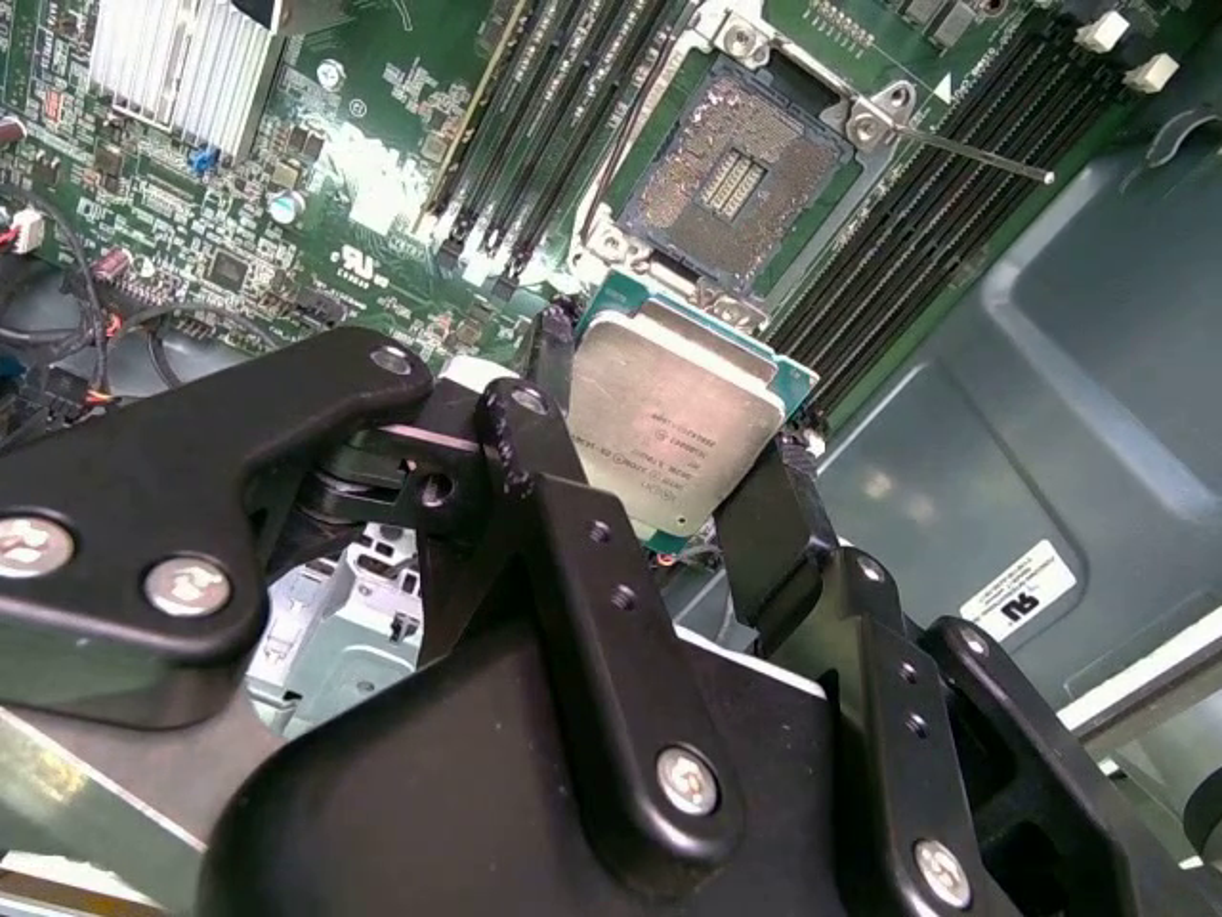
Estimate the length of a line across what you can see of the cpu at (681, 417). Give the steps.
Real size ≈ 4.5 cm
Opposite edges: (577, 330), (747, 472)
Size in the image = √((747 - 577)² + (472 - 330)²) = 222 px
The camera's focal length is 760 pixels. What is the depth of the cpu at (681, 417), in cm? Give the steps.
Depth = focal length · real size / size in the image = 760 · 4.5 / 222 = 15.4 cm
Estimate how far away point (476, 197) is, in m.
0.242
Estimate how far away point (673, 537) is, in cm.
16.3
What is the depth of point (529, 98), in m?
0.225
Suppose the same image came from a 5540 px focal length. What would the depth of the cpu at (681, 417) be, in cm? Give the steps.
Depth = focal length · real size / size in the image = 5540 · 4.5 / 222 = 112.3 cm
